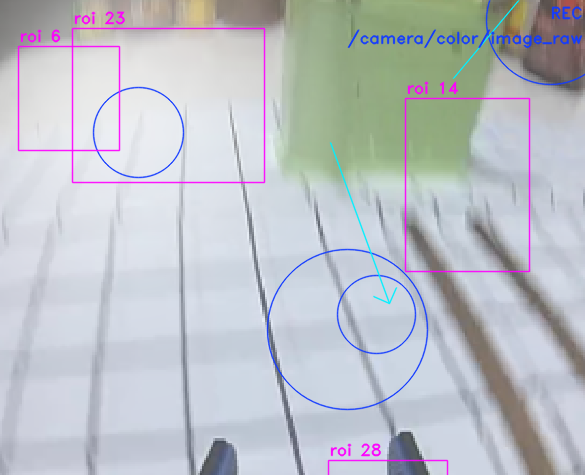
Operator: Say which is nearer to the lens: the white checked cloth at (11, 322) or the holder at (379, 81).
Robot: The white checked cloth sits closer.
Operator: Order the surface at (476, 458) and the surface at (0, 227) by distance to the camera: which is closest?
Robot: That's the surface at (476, 458).
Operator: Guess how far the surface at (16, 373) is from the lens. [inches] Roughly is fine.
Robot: That's 7 inches.
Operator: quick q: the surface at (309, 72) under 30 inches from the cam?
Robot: Yes
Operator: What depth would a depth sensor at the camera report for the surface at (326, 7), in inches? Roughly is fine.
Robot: That's 10 inches.
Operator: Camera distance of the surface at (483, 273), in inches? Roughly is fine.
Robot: I'd say 10 inches.
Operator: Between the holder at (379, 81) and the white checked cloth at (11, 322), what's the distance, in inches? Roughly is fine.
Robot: The distance is about 10 inches.
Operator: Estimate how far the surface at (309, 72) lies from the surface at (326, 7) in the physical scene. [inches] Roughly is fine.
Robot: ~2 inches
